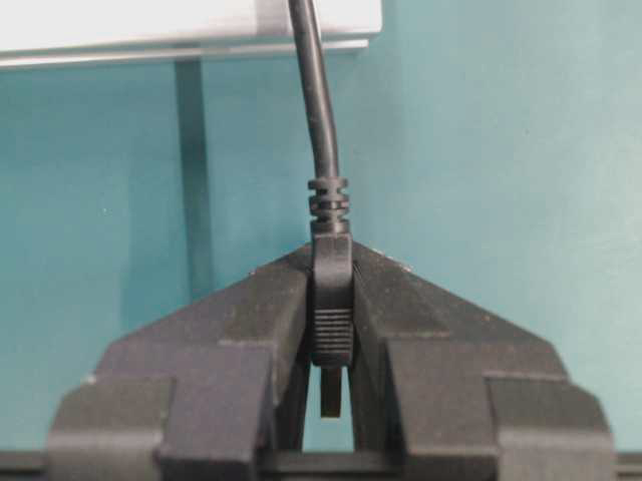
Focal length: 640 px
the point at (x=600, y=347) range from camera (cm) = 18.4
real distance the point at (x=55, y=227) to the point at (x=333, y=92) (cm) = 8.2
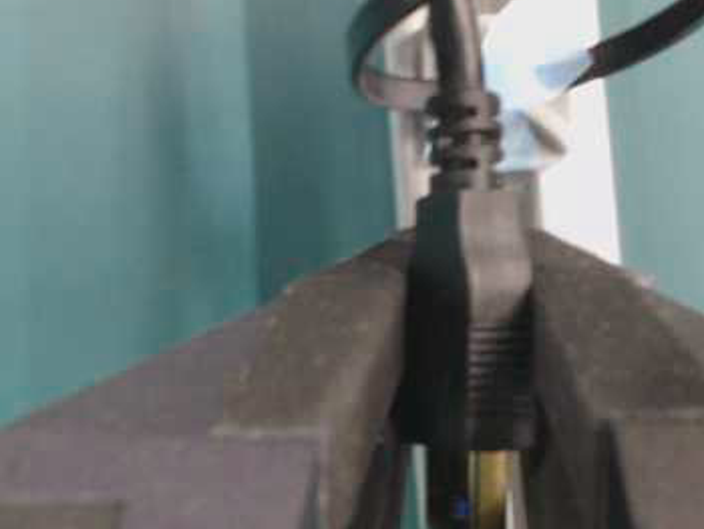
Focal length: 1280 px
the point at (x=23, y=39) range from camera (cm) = 20.4
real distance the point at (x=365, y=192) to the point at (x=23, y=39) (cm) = 6.0
